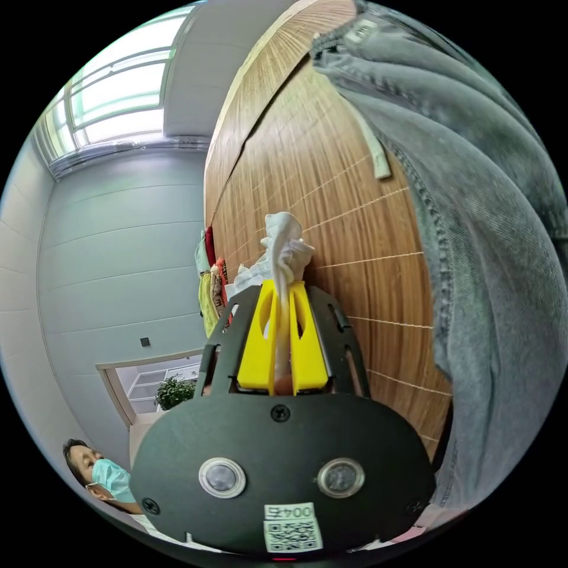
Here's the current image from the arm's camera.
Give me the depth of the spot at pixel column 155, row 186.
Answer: 54.7in
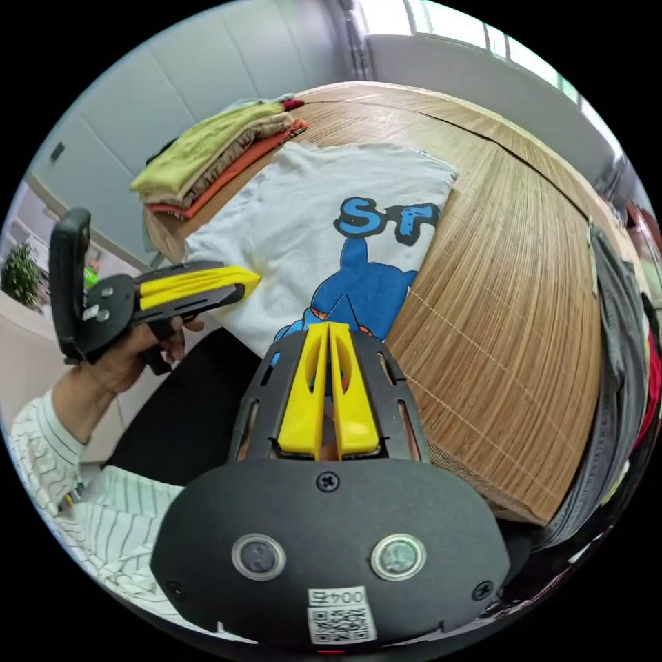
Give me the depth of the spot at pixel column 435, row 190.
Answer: 7.7in
